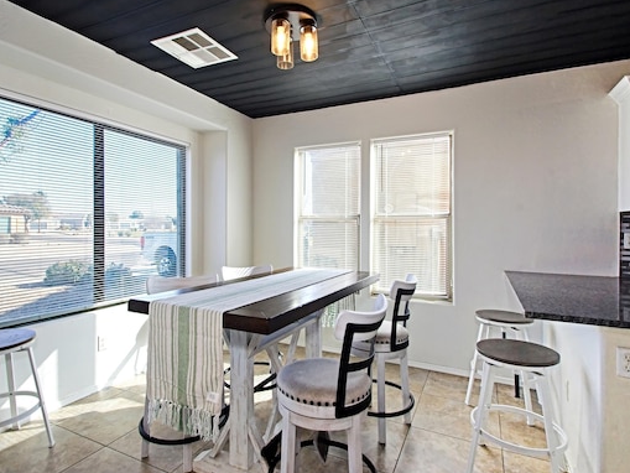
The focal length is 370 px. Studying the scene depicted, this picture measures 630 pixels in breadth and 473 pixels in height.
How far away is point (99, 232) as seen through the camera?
2981 millimetres

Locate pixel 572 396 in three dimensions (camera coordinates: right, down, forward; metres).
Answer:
(1.42, 0.88, 2.11)

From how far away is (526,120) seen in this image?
313cm

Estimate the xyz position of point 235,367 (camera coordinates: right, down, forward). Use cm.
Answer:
(-41, 66, 185)

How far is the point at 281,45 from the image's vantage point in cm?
206

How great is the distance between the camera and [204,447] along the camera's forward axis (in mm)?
2176

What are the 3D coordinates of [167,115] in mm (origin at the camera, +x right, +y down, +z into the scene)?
(-1404, -1149, 3389)

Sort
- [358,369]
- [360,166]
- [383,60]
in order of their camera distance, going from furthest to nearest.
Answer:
1. [360,166]
2. [383,60]
3. [358,369]

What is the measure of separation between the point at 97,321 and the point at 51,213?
3.01ft

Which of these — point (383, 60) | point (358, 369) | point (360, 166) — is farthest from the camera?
point (360, 166)

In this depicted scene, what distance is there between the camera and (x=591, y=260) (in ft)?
9.67

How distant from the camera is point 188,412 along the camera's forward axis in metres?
1.71

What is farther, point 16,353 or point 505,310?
point 505,310

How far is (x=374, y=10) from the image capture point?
218cm

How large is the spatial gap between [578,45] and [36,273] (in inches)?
164

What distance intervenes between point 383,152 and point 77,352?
10.7 ft

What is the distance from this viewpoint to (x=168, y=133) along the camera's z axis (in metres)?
3.60

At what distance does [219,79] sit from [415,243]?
2391mm

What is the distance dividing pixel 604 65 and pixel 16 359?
4.76 meters

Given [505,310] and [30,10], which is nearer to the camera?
[30,10]

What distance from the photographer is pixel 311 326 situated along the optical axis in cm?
252

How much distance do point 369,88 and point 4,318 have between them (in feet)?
11.1

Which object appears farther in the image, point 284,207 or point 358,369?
point 284,207
